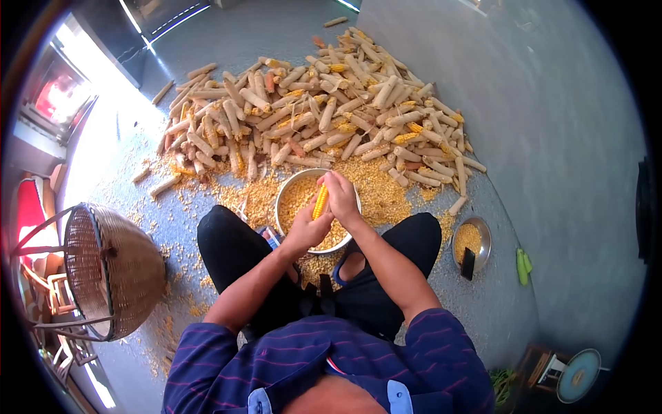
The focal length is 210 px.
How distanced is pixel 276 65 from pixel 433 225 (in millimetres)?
850

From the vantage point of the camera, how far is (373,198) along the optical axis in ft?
2.876

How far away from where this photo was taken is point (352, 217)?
43.1 centimetres

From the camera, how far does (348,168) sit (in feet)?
2.941

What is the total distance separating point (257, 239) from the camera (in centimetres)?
49.9

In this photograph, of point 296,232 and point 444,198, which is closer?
point 296,232

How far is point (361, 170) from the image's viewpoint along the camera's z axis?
90.0cm

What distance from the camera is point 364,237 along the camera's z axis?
426 mm

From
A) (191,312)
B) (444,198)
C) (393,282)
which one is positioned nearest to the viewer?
(393,282)

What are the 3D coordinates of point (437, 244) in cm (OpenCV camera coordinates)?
(25.0, 8.3, 44.0)

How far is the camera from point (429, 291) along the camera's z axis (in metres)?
0.348

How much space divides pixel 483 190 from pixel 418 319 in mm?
1076

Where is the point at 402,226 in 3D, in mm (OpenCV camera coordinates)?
(172, 41, 476)

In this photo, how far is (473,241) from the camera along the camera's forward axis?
91.5 centimetres

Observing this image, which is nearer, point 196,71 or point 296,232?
point 296,232

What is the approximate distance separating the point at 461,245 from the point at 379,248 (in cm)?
76.1

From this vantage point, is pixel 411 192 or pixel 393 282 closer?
pixel 393 282

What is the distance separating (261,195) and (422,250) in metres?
0.641

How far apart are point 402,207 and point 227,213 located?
72.1 cm

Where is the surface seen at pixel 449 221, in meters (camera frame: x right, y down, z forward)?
(0.598, 0.060, 0.935)

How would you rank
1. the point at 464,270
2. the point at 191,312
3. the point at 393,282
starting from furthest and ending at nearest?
the point at 464,270 → the point at 191,312 → the point at 393,282

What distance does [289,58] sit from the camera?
0.952m

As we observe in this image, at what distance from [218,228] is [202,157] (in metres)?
0.544
